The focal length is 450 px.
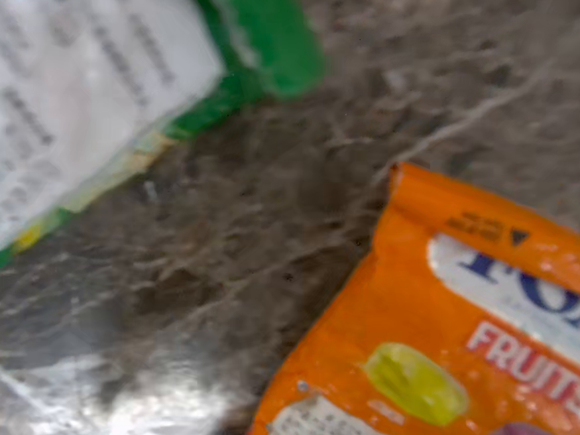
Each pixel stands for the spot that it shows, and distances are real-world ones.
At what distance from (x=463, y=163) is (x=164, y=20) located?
63 mm

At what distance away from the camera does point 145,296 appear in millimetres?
98

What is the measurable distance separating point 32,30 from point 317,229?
64 millimetres

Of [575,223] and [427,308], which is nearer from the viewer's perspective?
[427,308]

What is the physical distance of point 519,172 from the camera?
0.102m

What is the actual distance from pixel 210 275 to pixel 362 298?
0.108 feet

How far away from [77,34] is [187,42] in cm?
1.7

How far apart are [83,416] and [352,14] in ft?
0.341

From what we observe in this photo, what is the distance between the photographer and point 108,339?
9.9 centimetres

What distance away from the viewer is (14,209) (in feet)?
0.240

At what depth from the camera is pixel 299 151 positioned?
9.6 centimetres

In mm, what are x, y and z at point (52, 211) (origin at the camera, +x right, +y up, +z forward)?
(-45, 1, 78)

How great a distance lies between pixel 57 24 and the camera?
0.211ft

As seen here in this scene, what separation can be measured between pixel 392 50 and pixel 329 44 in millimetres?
11

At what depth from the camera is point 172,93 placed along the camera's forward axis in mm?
75

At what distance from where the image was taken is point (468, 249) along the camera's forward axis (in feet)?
0.274

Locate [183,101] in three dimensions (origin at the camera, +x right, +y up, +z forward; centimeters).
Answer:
(-1.9, 1.9, 7.7)

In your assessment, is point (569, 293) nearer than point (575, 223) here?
Yes

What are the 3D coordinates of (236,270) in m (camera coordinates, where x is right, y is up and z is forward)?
(-0.012, -0.011, 0.099)

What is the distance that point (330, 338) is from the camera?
0.285ft
